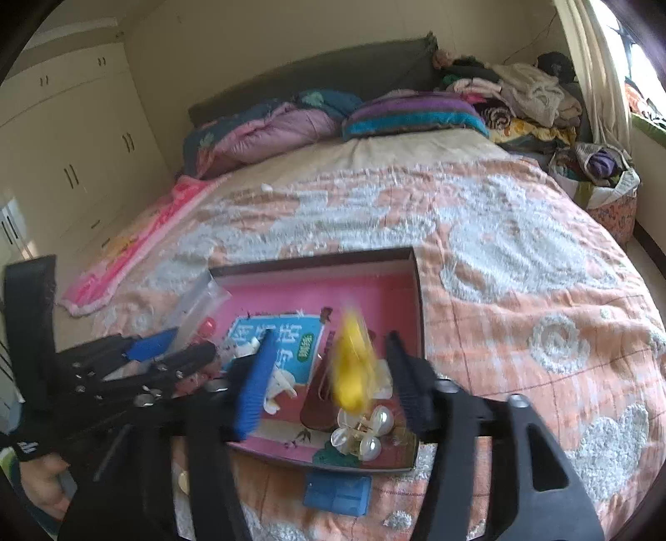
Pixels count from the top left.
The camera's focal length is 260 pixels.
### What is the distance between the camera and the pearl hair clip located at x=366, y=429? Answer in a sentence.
The depth of the pearl hair clip located at x=366, y=429 is 5.7 inches.

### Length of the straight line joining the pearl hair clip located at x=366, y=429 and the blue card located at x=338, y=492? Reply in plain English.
Straight-line distance, the pearl hair clip located at x=366, y=429 to the blue card located at x=338, y=492: 1.9 inches.

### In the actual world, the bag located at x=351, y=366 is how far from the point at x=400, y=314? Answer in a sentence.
The bag located at x=351, y=366 and the point at x=400, y=314 sit about 4.1 inches from each other.

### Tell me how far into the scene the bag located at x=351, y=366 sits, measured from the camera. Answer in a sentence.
Along the camera's viewing axis, the bag located at x=351, y=366 is 6.4 inches out.

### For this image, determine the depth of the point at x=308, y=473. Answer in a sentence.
The point at x=308, y=473 lies at roughly 5.2 inches from the camera.

